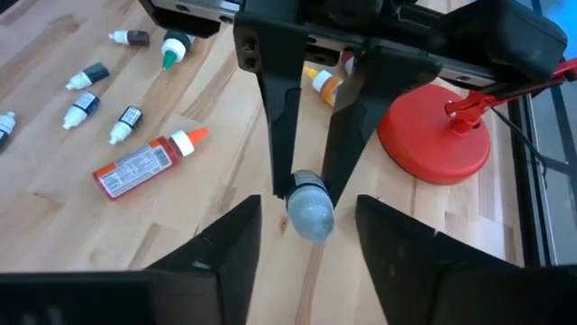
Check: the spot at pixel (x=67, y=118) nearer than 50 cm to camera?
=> yes
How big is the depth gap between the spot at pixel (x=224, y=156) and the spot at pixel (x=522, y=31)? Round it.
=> The spot at pixel (x=224, y=156) is farther by 22 cm.
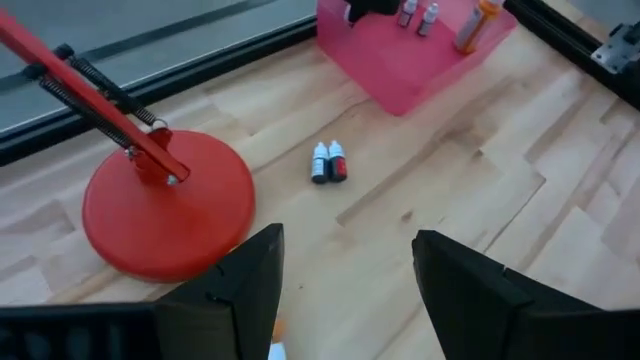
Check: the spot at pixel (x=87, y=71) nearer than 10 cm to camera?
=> no
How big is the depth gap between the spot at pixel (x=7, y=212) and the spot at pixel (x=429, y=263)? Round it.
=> The spot at pixel (x=7, y=212) is farther by 19 cm.
